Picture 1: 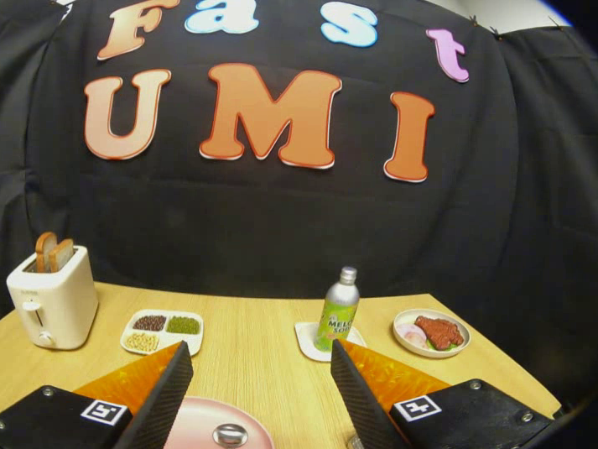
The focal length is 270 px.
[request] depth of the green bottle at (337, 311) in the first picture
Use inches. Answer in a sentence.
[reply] In camera coordinates, the green bottle at (337, 311) in the first picture has a depth of 17.6 inches.
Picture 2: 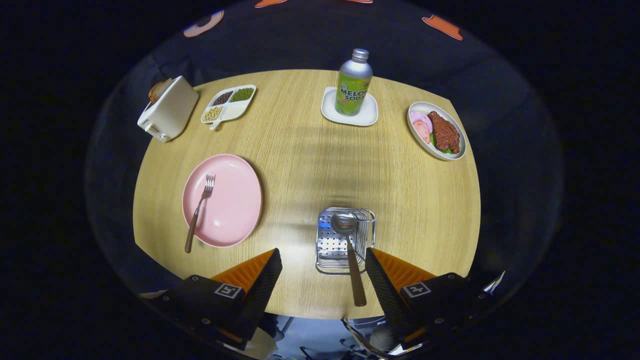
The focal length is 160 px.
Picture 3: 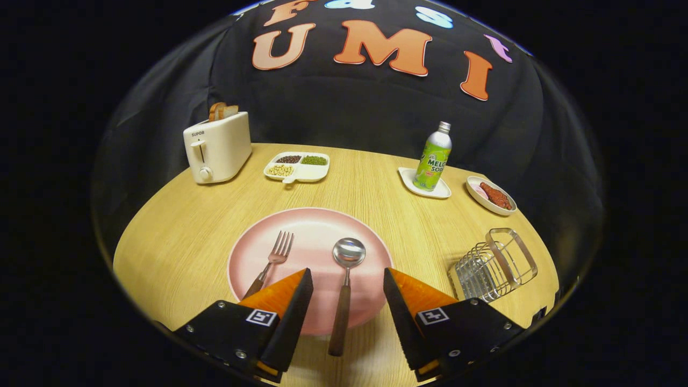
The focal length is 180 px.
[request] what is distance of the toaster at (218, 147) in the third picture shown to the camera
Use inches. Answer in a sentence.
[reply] In camera coordinates, the toaster at (218, 147) in the third picture shown has a depth of 11.0 inches.
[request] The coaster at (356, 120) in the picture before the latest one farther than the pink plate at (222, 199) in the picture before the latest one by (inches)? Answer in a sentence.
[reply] How much farther the coaster at (356, 120) in the picture before the latest one is than the pink plate at (222, 199) in the picture before the latest one from the camera: 2.0 inches.
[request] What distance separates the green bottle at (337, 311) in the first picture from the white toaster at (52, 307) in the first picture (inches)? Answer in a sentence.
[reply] The Euclidean distance from the green bottle at (337, 311) in the first picture to the white toaster at (52, 307) in the first picture measures 18.9 inches.
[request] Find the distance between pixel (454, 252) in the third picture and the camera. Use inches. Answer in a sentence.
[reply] Pixel (454, 252) in the third picture appears at a camera distance of 10.0 inches.
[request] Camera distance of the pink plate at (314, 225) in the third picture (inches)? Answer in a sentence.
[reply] The camera is separated from the pink plate at (314, 225) in the third picture by 10.6 inches.
